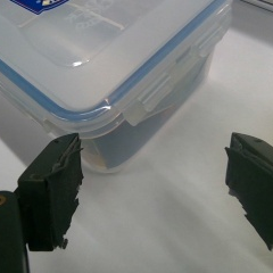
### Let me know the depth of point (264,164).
It's about 3.1 in away.

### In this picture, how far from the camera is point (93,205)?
Approximately 6.0 in.

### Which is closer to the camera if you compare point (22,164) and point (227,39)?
Pretty sure it's point (22,164).

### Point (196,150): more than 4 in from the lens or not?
Yep

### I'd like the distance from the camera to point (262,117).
Point (262,117) sits about 6.7 in away.

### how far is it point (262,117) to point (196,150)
roughly 2.1 in

